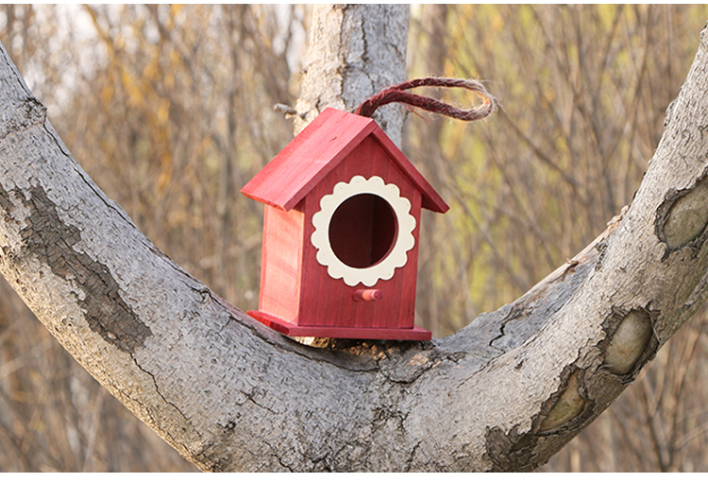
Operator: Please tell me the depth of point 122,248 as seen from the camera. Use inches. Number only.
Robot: 24.1
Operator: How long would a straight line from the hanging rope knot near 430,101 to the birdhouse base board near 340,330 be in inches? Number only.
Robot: 6.7
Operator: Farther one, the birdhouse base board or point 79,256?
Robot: birdhouse base board
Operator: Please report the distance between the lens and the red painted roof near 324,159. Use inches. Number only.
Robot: 27.7
